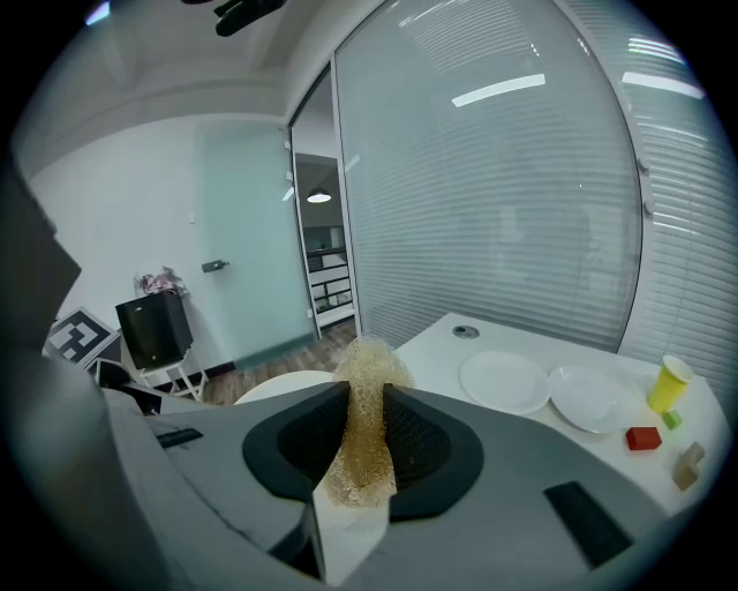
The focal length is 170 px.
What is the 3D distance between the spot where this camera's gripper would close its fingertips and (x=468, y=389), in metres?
0.224

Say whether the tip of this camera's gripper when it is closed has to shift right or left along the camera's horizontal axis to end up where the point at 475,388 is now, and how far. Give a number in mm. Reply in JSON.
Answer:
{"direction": "right", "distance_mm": 175}

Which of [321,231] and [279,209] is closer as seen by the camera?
[279,209]

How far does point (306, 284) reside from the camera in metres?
1.710

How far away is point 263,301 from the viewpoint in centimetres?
147.0

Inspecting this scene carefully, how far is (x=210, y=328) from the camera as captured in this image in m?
1.207

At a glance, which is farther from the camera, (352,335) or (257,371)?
(352,335)

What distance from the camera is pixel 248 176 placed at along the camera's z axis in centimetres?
118.4

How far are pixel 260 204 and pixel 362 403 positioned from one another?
1.769 meters

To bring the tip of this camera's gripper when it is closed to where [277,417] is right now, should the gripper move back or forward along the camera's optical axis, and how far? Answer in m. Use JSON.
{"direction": "back", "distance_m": 0.050}

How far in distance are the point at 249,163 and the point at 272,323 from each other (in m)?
1.523

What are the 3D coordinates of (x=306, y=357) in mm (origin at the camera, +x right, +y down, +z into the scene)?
(-613, 629, 1578)

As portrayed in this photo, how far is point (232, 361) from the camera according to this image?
1342 millimetres

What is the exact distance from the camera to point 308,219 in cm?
229.1

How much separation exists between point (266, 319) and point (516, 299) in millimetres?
1794

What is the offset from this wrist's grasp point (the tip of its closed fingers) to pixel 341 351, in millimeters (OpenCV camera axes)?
(-259, 521, 1525)

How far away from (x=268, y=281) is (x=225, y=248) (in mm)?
472

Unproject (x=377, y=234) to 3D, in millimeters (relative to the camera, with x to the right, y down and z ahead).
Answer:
(38, -258, 751)

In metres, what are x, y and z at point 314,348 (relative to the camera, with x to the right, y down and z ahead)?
(-0.577, 0.582, 1.733)

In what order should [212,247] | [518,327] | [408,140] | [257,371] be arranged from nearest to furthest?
1. [518,327]
2. [408,140]
3. [212,247]
4. [257,371]

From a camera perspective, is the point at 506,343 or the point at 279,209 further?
the point at 279,209

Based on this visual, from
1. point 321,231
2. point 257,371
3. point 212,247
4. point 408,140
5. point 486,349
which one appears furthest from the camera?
point 321,231

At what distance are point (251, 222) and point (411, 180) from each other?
1.413 metres

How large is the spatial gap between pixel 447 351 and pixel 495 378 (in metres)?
0.110

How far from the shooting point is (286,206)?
4.780ft

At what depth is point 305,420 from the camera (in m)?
0.062

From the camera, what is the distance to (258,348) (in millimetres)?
1494
